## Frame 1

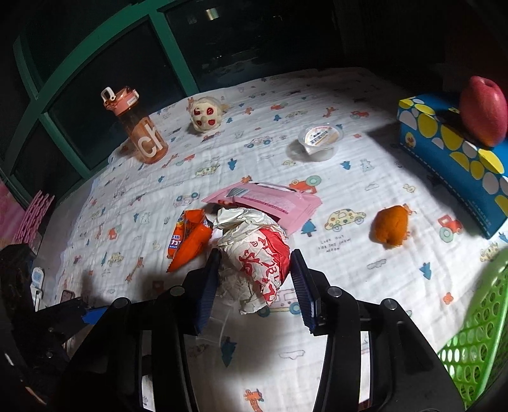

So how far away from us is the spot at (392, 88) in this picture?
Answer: ~38.7 centimeters
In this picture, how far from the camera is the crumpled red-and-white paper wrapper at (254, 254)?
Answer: ~10.4 centimeters
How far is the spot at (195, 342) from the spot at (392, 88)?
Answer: ~70.6 centimeters
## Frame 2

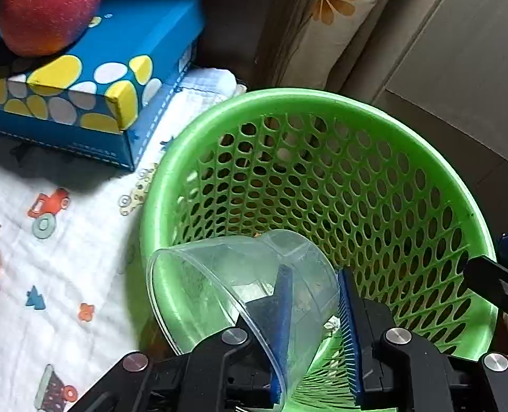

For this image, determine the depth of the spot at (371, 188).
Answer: ~32.8 centimeters
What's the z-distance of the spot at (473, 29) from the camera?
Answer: ~36.9 centimeters
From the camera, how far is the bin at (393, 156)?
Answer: ~29.0 centimeters
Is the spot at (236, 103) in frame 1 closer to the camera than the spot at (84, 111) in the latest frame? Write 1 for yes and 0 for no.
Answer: 0
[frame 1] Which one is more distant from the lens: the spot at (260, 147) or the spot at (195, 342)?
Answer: The spot at (260, 147)
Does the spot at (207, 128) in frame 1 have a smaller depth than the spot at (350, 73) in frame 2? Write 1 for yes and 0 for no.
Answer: 1
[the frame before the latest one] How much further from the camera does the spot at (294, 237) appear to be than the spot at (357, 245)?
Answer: ~3.1 centimeters
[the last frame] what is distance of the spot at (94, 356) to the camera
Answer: ~17.7 centimeters
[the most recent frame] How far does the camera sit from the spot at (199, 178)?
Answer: ~24.7 centimeters
